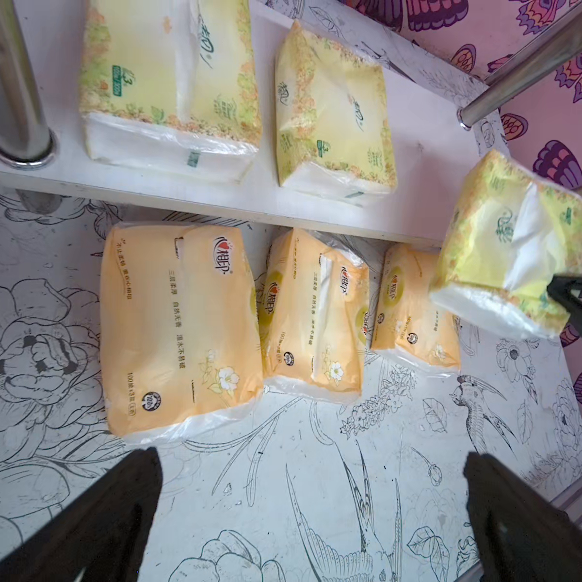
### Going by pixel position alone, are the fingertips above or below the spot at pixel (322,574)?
In the picture, the fingertips are above the spot at pixel (322,574).

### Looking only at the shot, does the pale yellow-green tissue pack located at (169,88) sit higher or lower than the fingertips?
The pale yellow-green tissue pack located at (169,88) is higher in the shot.

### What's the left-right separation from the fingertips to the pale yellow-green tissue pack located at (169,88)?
80 millimetres to the left, roughly.

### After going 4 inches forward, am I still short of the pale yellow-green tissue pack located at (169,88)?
Yes.

